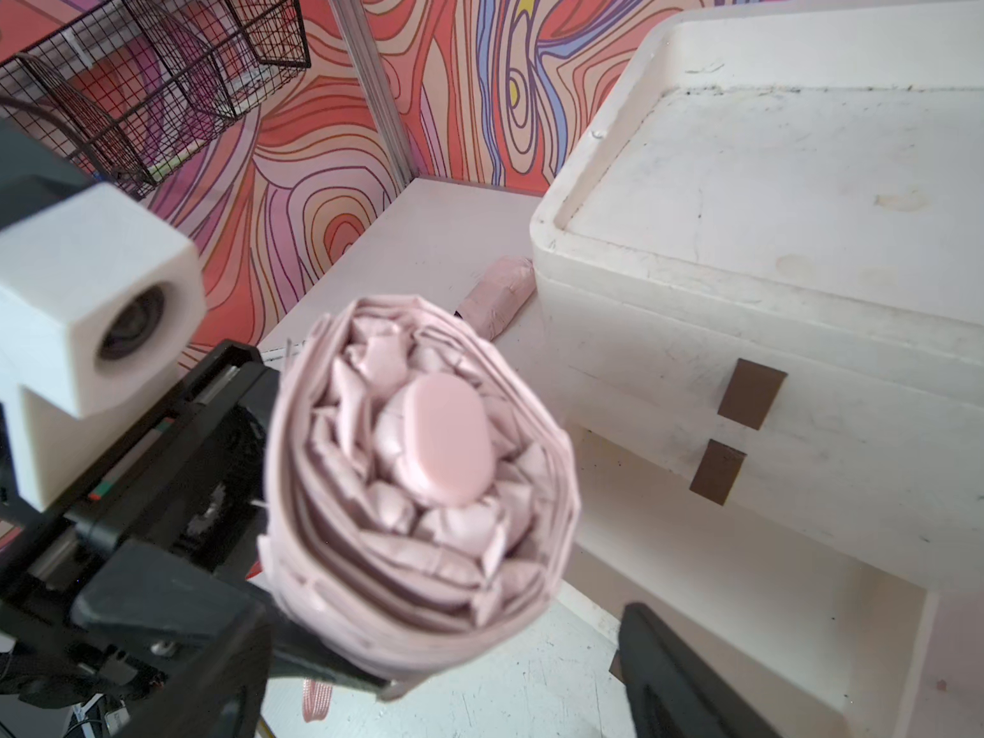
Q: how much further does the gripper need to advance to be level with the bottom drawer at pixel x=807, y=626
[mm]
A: Around 147 millimeters
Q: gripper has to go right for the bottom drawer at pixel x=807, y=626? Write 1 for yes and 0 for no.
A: 1
